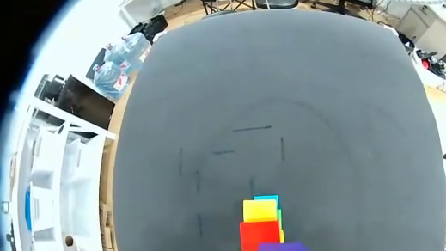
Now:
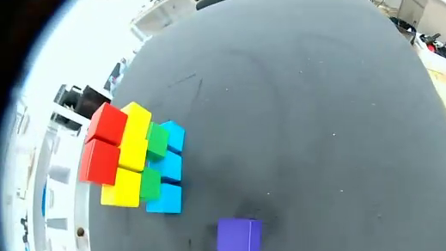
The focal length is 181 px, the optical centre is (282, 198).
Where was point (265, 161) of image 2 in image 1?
[349, 231]
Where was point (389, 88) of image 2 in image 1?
[418, 173]
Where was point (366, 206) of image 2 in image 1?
out of view
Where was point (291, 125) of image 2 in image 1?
[365, 206]
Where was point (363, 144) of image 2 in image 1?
[400, 219]
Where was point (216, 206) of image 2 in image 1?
out of view
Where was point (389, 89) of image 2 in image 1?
[418, 174]
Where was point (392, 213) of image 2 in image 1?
out of view
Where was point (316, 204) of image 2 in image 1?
out of view
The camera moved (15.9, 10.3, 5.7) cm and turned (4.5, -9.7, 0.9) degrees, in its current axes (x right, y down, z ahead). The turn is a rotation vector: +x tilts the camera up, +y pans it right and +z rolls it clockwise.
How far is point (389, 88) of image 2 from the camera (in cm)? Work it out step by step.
In image 1: (418, 173)
Lens distortion: too large to triangulate
Estimated depth ≈ 16.2 cm
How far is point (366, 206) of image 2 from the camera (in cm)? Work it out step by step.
In image 1: out of view, so can't triangulate
Estimated depth ≈ 15.3 cm
